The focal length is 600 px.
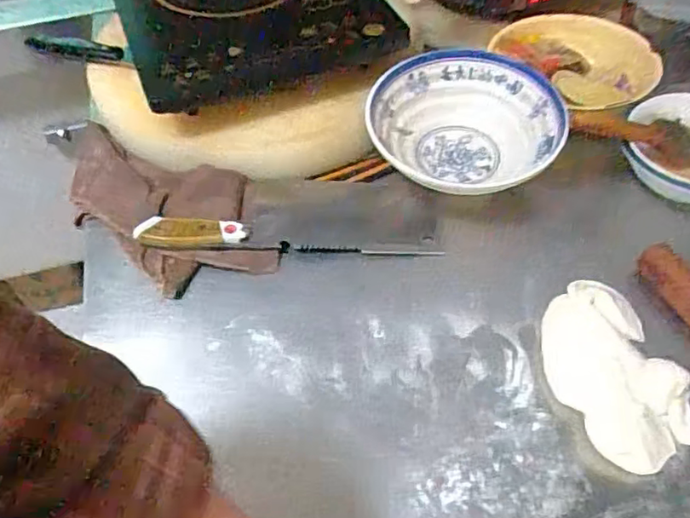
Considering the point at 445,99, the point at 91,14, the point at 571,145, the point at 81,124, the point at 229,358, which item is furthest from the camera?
the point at 81,124

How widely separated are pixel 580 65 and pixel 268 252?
44.9cm

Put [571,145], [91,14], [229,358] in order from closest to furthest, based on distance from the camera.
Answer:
[229,358] → [571,145] → [91,14]

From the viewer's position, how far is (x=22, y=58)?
1022mm

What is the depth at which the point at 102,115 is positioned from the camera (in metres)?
0.722

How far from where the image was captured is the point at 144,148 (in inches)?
27.67

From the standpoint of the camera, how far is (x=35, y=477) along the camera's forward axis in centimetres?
22.6

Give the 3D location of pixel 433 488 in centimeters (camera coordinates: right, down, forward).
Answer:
(6.7, 17.6, 46.2)

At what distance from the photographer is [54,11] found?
0.944 metres

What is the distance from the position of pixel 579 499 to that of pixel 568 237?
0.248 meters

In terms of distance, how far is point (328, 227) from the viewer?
631 mm

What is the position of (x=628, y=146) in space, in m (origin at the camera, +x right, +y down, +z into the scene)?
(0.290, -0.115, 0.619)

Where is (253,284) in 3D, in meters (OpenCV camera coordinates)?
(-0.090, 0.026, 0.595)

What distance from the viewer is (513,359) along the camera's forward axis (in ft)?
1.738

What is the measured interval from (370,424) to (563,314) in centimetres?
19.7

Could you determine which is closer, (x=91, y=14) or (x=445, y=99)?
(x=445, y=99)

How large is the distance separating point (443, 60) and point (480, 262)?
0.254 metres

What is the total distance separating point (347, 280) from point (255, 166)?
0.587 feet

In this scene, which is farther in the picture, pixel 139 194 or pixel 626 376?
pixel 139 194

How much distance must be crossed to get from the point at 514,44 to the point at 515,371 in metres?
0.441

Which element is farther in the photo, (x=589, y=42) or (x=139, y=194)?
(x=589, y=42)

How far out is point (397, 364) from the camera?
52.9 centimetres

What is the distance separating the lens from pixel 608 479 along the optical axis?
0.460 m
